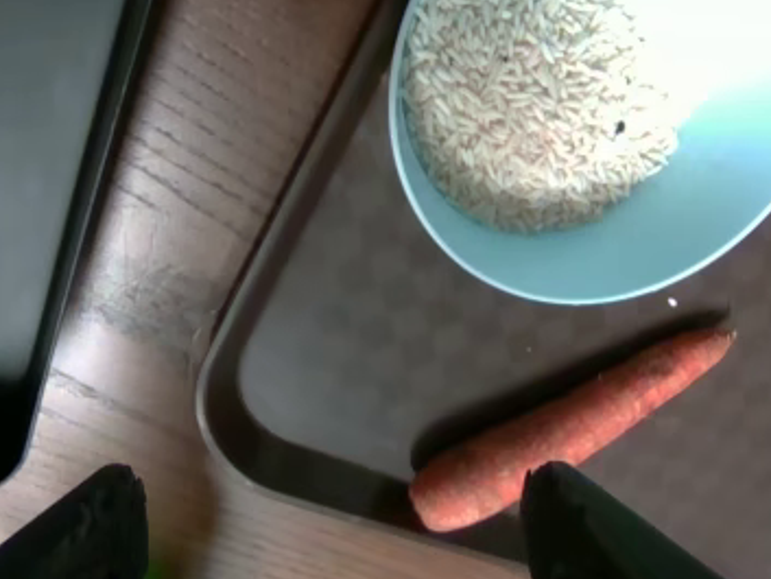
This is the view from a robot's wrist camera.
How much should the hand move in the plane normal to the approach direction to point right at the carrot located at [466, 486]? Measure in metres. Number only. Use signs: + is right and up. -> 0.050, -0.115
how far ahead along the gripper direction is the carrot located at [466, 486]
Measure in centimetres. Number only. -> 12.0
